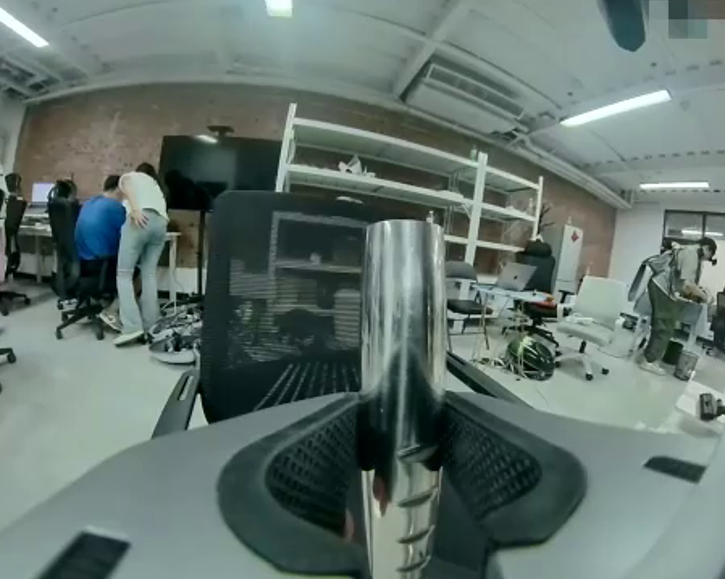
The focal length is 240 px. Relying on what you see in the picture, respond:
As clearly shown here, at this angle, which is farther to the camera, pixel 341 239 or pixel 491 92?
pixel 491 92

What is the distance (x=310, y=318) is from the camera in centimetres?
49.1

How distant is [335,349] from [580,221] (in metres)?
5.682

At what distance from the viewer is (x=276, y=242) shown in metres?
0.483

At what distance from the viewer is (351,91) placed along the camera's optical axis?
2458 millimetres

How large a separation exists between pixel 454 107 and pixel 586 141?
2.435 m

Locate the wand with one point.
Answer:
(406, 349)

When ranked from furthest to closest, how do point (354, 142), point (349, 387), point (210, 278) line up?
point (354, 142)
point (349, 387)
point (210, 278)

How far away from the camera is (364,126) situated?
2684mm

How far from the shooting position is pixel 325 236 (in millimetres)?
525

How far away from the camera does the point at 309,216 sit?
1.694 ft

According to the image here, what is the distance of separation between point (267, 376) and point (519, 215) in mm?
3263

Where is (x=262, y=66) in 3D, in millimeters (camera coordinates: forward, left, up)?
(2218, 1284, 2596)

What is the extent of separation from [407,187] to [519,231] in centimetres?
237.0

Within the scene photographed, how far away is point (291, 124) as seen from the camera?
1.930m

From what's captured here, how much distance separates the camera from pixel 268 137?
8.192ft

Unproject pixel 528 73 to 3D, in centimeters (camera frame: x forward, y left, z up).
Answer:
(173.3, -174.3, 238.9)

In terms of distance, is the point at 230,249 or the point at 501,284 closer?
the point at 230,249
